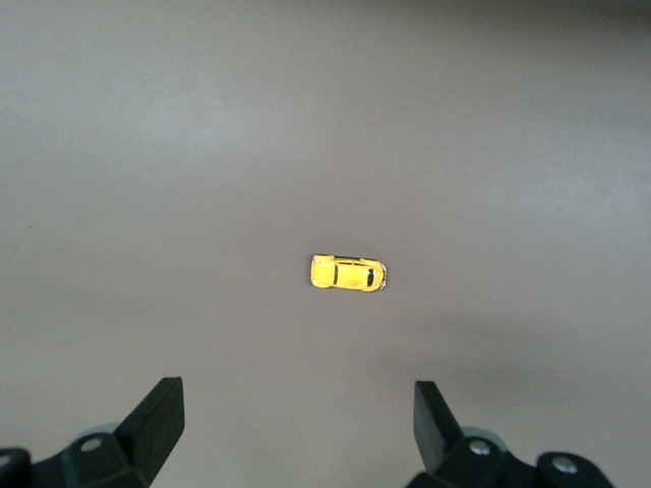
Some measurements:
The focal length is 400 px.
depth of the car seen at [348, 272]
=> 56.1cm
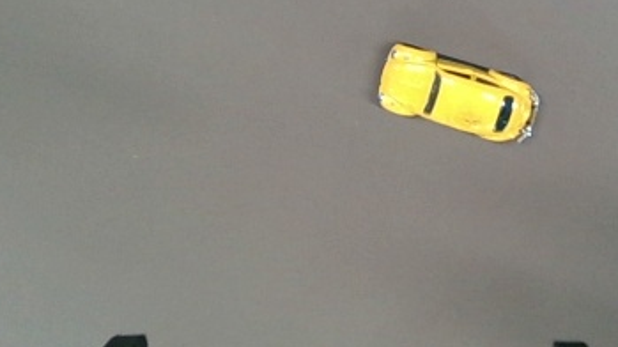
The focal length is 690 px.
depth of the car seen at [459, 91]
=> 45.5cm
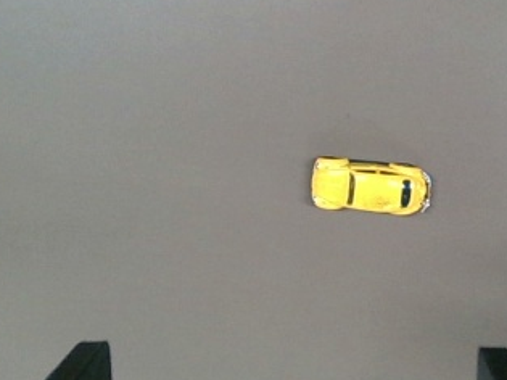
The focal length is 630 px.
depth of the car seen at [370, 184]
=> 56.4cm
